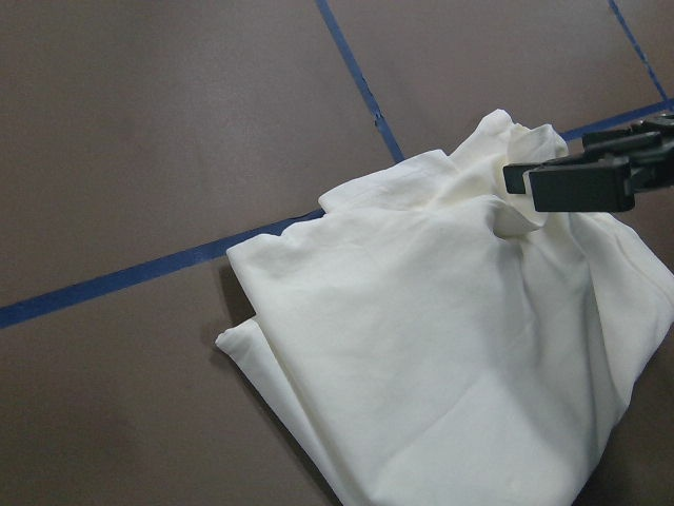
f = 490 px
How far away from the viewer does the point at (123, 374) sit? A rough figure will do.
The distance from the camera to the point at (123, 374) is 25 centimetres.
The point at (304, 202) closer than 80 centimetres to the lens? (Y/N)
Y.
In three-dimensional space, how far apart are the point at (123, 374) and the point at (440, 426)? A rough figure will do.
The distance separating the point at (123, 374) and the point at (440, 426) is roughly 18 centimetres.
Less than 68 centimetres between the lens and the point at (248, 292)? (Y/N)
Y.
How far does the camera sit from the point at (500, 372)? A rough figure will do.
The z-distance from the camera to the point at (500, 372) is 32 centimetres.
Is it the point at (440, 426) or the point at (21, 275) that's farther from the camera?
In terms of distance to the camera, between the point at (440, 426) and the point at (21, 275) the larger belongs to the point at (440, 426).
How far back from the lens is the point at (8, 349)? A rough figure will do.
In this image, the depth of the point at (8, 349) is roughly 23 centimetres.
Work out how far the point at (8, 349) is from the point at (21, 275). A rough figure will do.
The estimated distance from the point at (21, 275) to the point at (8, 349) is 4 centimetres.
